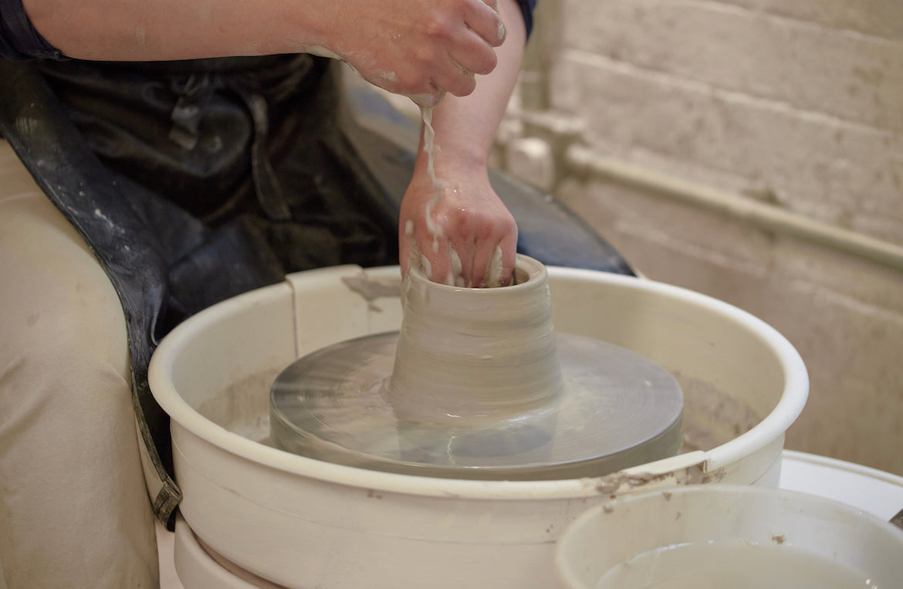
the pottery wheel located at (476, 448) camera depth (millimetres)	922
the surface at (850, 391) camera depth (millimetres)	1509
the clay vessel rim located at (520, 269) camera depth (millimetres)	1027
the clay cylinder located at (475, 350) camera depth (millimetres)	954
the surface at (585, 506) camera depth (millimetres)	826
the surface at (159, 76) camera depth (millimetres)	1118
